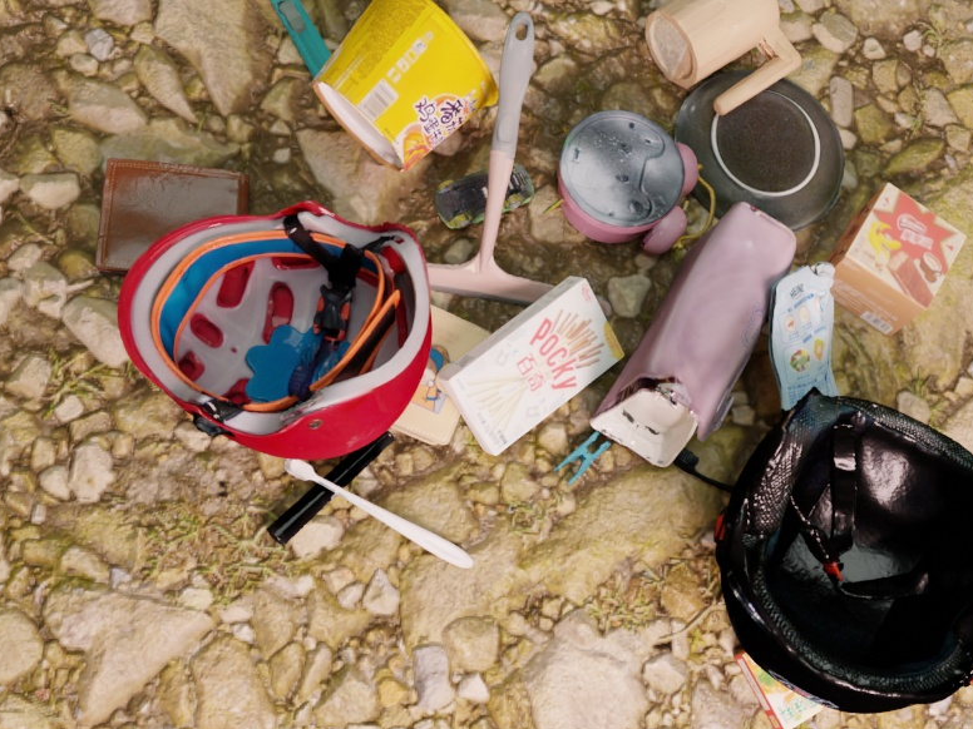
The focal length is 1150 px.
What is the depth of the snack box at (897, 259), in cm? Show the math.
Opposite edges: (928, 208), (855, 316)
Real size ~ 12.4 cm
Size in the image = sqrt((928 - 855)**2 + (316 - 208)**2) = 130 px
Distance from the camera = focal length * real size / size in the image = 1150 * 12.4 / 130 = 109.7 cm
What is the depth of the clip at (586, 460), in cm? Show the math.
Opposite edges: (567, 485), (611, 441)
Real size ~ 5.6 cm
Size in the image = sqrt((611 - 567)**2 + (485 - 441)**2) = 62 px
Distance from the camera = focal length * real size / size in the image = 1150 * 5.6 / 62 = 103.9 cm
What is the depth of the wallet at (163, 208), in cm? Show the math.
Opposite edges: (100, 211), (248, 211)
Real size ~ 12.7 cm
Size in the image = 248 - 100 = 148 px
Distance from the camera = focal length * real size / size in the image = 1150 * 12.7 / 148 = 98.7 cm
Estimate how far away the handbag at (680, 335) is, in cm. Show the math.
Opposite edges: (775, 219), (637, 455)
Real size ~ 23.7 cm
Size in the image = sqrt((775 - 637)**2 + (455 - 219)**2) = 273 px
Distance from the camera = focal length * real size / size in the image = 1150 * 23.7 / 273 = 99.8 cm
